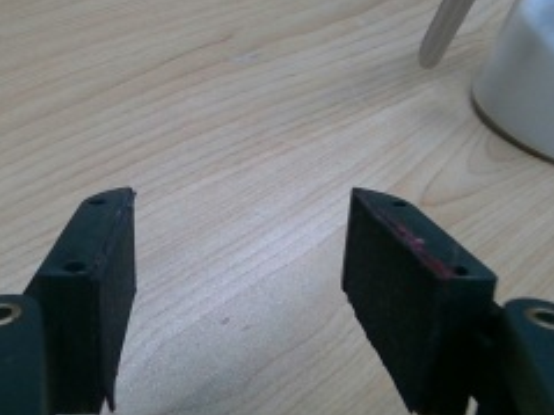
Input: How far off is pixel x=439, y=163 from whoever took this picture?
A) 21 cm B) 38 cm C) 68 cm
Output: A
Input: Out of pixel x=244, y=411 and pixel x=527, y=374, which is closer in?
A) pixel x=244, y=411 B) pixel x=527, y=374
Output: B
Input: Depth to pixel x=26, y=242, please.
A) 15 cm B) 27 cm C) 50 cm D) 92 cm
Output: A
